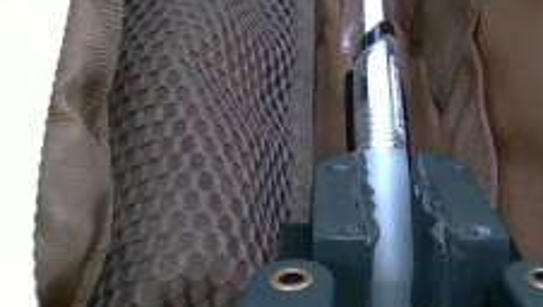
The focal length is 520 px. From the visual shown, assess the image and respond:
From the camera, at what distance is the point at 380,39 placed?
0.13m

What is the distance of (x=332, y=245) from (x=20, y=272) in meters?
0.15

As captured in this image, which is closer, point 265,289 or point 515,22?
point 265,289

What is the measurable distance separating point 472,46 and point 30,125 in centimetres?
17.2

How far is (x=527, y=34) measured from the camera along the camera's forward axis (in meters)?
0.11

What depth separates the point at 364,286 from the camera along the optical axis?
76 mm

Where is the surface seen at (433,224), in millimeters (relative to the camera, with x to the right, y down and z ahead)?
(26, 11, 79)

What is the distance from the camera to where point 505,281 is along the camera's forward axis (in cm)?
6.5

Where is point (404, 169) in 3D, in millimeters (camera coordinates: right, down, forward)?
(26, 3, 99)

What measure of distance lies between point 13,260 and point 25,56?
0.10m

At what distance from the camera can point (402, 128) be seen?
0.359ft

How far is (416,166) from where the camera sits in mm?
96

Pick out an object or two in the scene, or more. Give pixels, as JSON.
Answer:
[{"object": "clear pen", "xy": [383, 118]}]

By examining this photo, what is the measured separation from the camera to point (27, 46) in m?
0.24

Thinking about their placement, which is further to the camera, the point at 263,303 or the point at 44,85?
the point at 44,85

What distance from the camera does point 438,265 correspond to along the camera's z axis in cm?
7.6

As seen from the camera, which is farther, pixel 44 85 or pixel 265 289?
pixel 44 85

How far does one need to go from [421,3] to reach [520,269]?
119 millimetres
